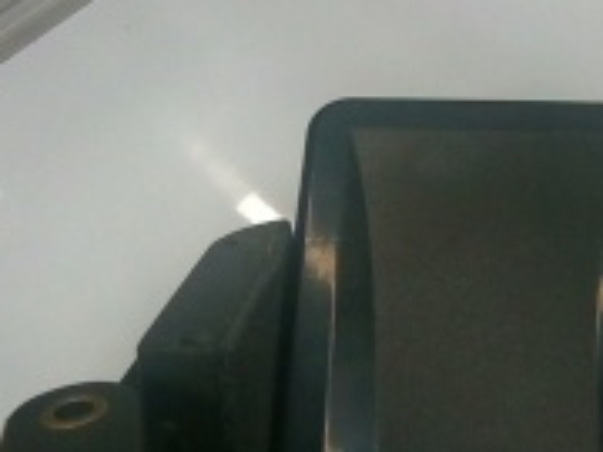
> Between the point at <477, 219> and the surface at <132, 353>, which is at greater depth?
Farther: the surface at <132, 353>
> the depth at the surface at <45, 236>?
0.137 m from the camera.
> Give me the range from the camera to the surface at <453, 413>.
It's 0.080 m away.
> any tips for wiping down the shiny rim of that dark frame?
use a soft cloth, wipe gently
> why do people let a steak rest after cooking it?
so it keeps its juices
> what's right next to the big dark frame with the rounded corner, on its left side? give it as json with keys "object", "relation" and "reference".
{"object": "dark angled block", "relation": "next to", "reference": "dark frame with rounded corner"}
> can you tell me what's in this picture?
it's a blurry close-up of some dark plastic-looking parts, including a rounded-corner frame around a dark grey-brown panel, against a plain pale grey surface.
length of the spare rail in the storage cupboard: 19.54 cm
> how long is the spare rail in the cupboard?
the spare rail is 19.54 cm long.
